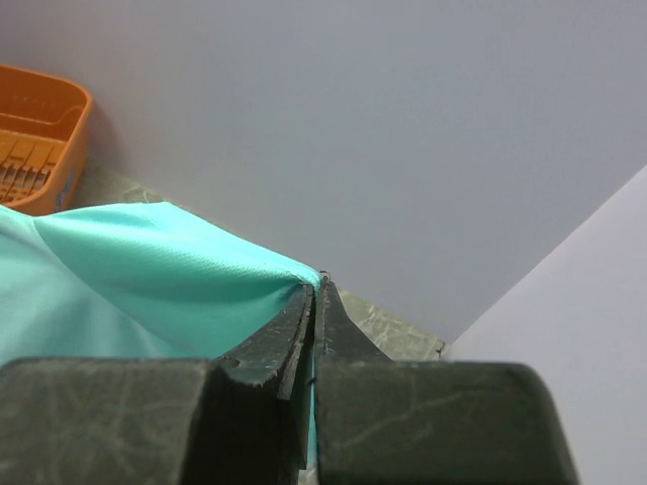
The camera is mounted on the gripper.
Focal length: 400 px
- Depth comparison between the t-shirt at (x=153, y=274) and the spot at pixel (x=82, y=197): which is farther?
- My answer is the spot at pixel (x=82, y=197).
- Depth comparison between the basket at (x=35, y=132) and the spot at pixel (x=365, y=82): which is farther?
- My answer is the basket at (x=35, y=132).
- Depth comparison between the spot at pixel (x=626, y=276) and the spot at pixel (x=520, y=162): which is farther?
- My answer is the spot at pixel (x=520, y=162).
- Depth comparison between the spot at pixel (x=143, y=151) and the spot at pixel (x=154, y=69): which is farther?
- My answer is the spot at pixel (x=143, y=151).
